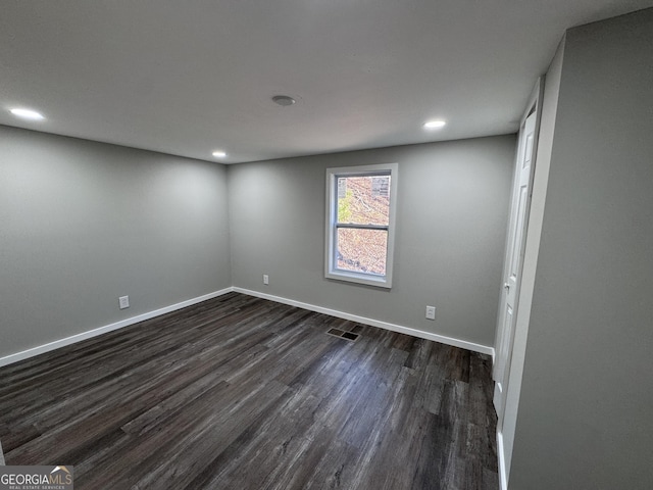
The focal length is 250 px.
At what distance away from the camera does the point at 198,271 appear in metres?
4.06

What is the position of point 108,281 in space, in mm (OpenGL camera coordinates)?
(-2623, -436, -3061)

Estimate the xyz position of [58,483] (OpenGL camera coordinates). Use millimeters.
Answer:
(-1472, -1310, -1397)

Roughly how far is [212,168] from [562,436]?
467cm

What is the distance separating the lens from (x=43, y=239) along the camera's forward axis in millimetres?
2574

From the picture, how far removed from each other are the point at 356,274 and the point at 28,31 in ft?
10.6

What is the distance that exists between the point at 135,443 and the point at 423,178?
3299mm

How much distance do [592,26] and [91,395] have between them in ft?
12.3

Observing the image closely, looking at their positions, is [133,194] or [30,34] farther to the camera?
[133,194]

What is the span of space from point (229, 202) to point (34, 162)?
2273 millimetres

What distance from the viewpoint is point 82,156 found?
276 centimetres

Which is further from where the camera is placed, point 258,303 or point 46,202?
point 258,303

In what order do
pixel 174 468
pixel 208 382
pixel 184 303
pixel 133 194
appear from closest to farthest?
pixel 174 468
pixel 208 382
pixel 133 194
pixel 184 303

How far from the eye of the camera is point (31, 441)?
1628mm

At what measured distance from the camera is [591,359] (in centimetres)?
105

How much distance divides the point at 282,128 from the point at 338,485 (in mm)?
2551

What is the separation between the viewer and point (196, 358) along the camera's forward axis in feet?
8.46

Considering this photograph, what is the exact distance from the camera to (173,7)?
91 cm

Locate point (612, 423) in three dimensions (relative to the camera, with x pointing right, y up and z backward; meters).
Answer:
(1.18, -0.73, -1.05)

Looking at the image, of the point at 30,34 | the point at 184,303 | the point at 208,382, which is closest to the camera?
the point at 30,34

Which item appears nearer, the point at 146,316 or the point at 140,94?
the point at 140,94

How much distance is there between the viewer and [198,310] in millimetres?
3775

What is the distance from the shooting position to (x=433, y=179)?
2.79m
